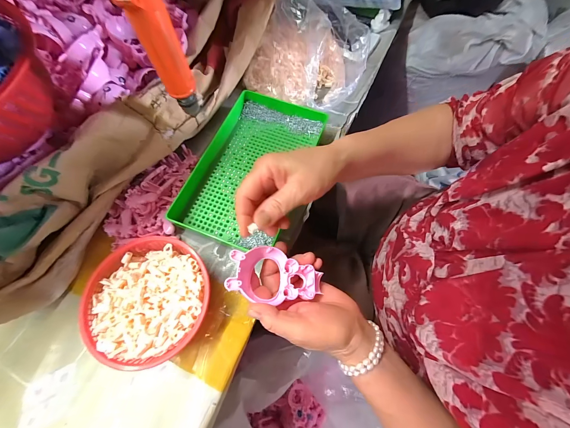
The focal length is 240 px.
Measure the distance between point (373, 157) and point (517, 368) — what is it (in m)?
0.212

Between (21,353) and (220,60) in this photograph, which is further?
(220,60)

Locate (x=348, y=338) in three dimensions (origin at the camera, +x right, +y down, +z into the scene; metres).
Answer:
(0.059, 0.116, 0.229)

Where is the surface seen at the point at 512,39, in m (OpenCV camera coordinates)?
(0.492, -0.377, 0.530)

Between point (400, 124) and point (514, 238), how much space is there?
0.186 meters

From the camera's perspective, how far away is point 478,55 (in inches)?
22.51

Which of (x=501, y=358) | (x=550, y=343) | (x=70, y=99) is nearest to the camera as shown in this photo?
(x=550, y=343)

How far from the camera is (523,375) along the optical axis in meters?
0.167

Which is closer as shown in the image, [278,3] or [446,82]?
[278,3]

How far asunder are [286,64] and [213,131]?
0.573ft

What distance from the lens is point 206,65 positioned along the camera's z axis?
0.409m

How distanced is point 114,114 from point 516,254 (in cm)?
44.4

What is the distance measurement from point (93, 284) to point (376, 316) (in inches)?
14.57

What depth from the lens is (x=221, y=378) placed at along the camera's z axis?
28.2 centimetres

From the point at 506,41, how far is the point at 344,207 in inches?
21.22

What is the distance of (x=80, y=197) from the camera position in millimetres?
317

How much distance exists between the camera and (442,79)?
1.957 ft

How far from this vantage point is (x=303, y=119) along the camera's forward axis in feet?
1.306

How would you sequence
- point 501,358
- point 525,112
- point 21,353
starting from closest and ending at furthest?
point 501,358
point 525,112
point 21,353

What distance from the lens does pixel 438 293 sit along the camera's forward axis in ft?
0.790

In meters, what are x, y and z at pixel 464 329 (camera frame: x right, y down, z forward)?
(0.156, 0.101, 0.213)

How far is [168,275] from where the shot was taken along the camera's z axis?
0.960 ft
